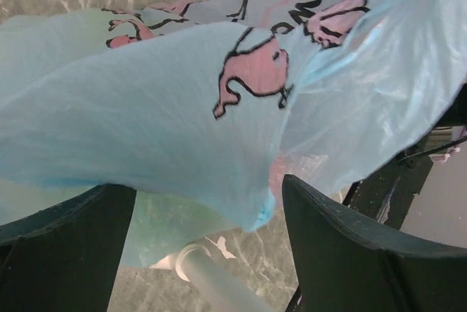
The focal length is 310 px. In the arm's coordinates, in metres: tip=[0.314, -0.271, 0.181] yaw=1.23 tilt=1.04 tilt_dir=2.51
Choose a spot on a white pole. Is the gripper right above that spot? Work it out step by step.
White pole: at (227, 293)
Spot straight below the gripper: (208, 179)
Offset right in the image ≈ 0.033 m
Offset up in the image ≈ -0.074 m
Image right, in the arm's axes = (cos(yaw), sin(yaw)) = (cos(1.23), sin(1.23)) = (0.334, 0.942)
Image up, in the arm's axes = (-sin(yaw), cos(yaw)) = (-0.942, 0.334)
Move = offset right × image right + offset up × image up = 0.033 × (0.334, 0.942) + (-0.074) × (-0.942, 0.334) = (0.081, 0.006) m
New position = tip + move = (0.314, -0.271) + (0.081, 0.006) = (0.395, -0.265) m
Length of the move = √(0.081² + 0.006²) = 0.081 m
Lined up (within 0.02 m)? 0.081 ≥ 0.02, so no
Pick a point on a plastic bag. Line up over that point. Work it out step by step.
Plastic bag: at (150, 100)
Spot straight below the gripper: (208, 179)
Offset right in the image ≈ -0.033 m
Offset up in the image ≈ 0.033 m
Image right, in the arm's axes = (cos(yaw), sin(yaw)) = (cos(1.23), sin(1.23)) = (0.334, 0.942)
Image up, in the arm's axes = (-sin(yaw), cos(yaw)) = (-0.942, 0.334)
Move = offset right × image right + offset up × image up = -0.033 × (0.334, 0.942) + 0.033 × (-0.942, 0.334) = (-0.042, -0.020) m
New position = tip + move = (0.314, -0.271) + (-0.042, -0.020) = (0.272, -0.291) m
Length of the move = √((-0.042)² + (-0.020)²) = 0.047 m
Lined up already (within 0.02 m)? 0.047 ≥ 0.02, so no
